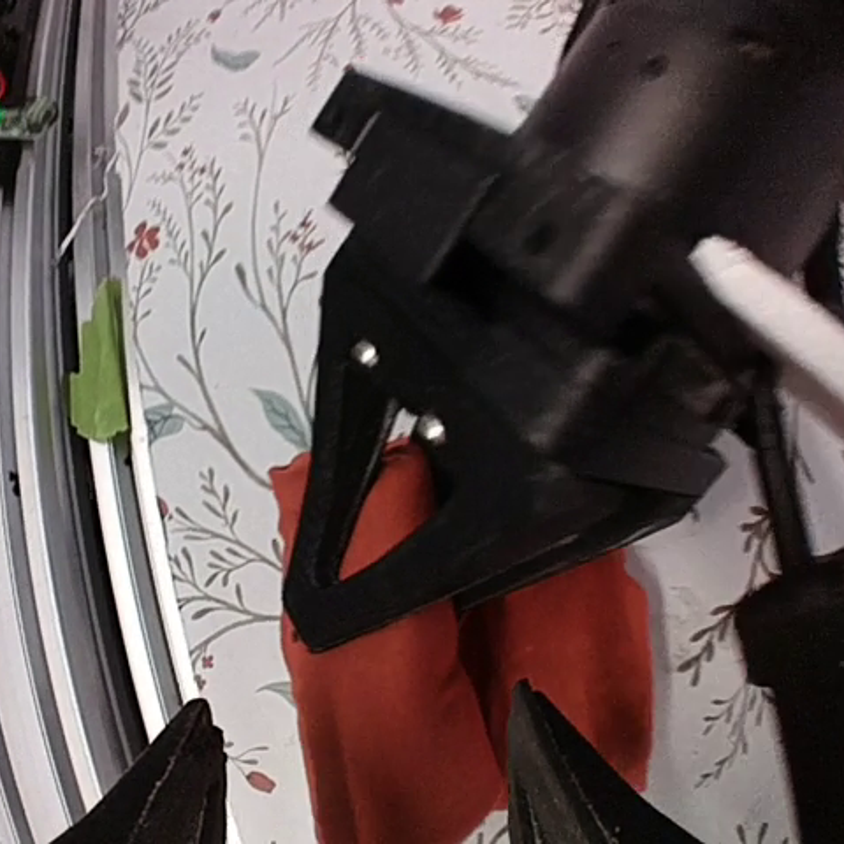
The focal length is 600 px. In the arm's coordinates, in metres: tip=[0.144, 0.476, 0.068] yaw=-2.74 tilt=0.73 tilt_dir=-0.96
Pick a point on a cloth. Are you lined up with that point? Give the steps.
Cloth: pixel (407, 704)
Going straight down, the gripper lands at: (382, 702)
Error right in the image ≈ 0.005 m
Error up in the image ≈ -0.001 m
Image right, in the arm's axes = (cos(yaw), sin(yaw)) = (cos(-2.74), sin(-2.74)) = (-0.920, -0.391)
Image up, in the arm's axes = (-sin(yaw), cos(yaw)) = (0.391, -0.920)
Move = error right × image right + error up × image up = 0.005 × (-0.920, -0.391) + (-0.001) × (0.391, -0.920) = (-0.005, -0.001) m
Goal = tip + move = (0.144, 0.476) + (-0.005, -0.001) = (0.139, 0.475) m
Length of the move = √((-0.005)² + (-0.001)²) = 0.005 m
Lined up (within 0.02 m)? 0.005 < 0.02, so yes
